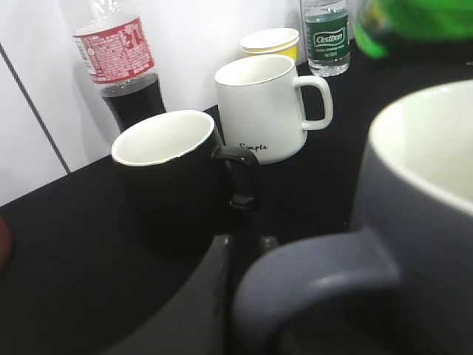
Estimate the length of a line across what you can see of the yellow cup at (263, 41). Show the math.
Real span ≈ 7.3 cm
Edge pixels: (243, 39), (298, 45)
Span in the image = √((298 - 243)² + (45 - 39)²) = 55 px
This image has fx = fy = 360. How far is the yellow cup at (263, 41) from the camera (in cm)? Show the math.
Distance from the camera = focal length × real span / span in the image = 360 × 7.3 / 55 = 47.8 cm
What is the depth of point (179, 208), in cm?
26.4
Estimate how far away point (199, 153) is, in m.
0.259
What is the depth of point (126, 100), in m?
0.341
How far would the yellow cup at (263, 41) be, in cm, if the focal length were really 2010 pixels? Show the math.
Distance from the camera = focal length × real span / span in the image = 2010 × 7.3 / 55 = 266.8 cm
